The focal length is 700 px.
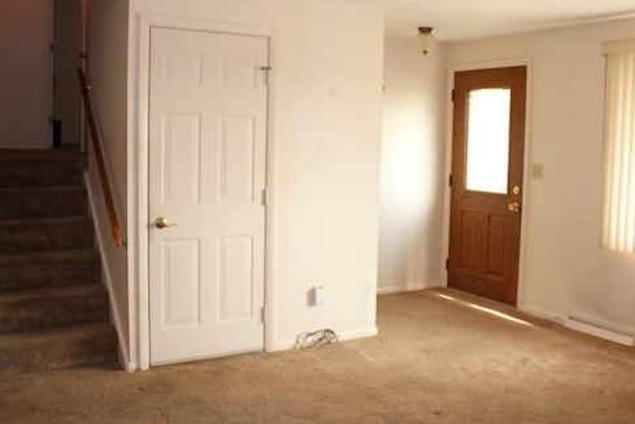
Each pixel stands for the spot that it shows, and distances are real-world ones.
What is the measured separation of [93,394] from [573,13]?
13.1ft

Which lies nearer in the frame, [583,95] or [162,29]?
[162,29]

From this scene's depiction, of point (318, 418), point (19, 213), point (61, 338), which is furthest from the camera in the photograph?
point (19, 213)

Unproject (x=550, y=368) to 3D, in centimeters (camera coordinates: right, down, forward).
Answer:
(150, 101, 447)

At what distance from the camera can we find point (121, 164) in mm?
4466

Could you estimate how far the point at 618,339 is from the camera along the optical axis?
16.4ft

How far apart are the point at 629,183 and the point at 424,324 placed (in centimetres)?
186

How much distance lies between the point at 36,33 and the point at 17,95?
639 millimetres

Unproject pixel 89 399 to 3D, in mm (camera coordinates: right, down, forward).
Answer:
(-1246, 1028, 3943)

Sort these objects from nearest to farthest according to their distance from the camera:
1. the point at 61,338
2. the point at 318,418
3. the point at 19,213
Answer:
the point at 318,418
the point at 61,338
the point at 19,213

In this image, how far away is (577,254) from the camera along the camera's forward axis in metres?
5.38

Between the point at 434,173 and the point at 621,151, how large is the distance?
1997 millimetres

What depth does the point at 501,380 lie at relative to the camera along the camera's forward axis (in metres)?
4.27

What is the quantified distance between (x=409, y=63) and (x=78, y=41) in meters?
3.72

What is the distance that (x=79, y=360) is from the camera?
4457mm

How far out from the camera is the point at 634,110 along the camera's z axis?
4871 millimetres

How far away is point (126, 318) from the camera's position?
443 cm

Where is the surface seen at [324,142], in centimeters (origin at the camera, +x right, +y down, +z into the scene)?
(5, -49, 487)

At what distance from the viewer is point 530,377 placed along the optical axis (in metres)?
4.31

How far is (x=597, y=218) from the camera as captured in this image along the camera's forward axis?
5.19m

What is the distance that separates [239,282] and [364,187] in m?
1.15

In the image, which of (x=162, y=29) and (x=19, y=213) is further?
(x=19, y=213)
